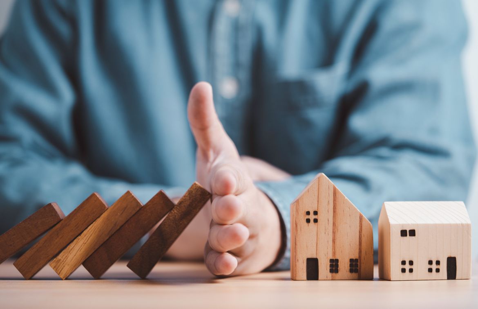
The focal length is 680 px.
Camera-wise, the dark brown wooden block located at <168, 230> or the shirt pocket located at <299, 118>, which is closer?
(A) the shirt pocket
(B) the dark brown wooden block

(B)

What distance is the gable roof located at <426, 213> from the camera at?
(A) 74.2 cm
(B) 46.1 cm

(B)

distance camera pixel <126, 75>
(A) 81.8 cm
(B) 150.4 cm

(A)

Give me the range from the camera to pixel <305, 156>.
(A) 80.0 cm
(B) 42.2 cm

(A)

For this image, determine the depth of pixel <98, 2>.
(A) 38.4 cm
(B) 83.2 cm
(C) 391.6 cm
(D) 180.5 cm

(B)

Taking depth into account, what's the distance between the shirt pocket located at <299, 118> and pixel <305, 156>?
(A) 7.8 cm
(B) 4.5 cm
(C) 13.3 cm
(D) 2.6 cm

(B)

